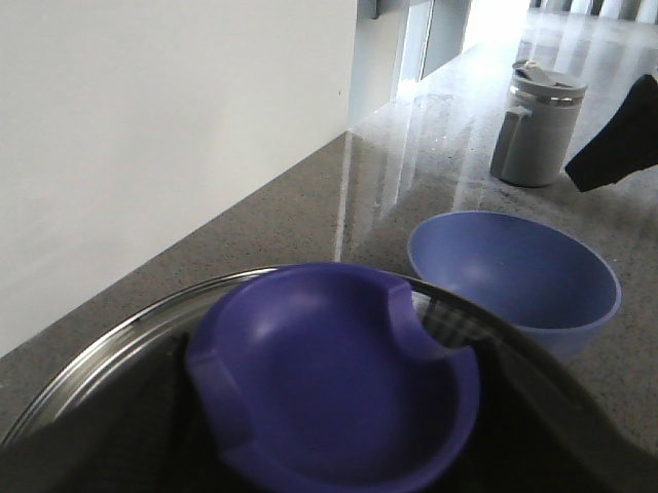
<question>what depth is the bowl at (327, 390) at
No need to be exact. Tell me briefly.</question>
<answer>11 cm or so.</answer>
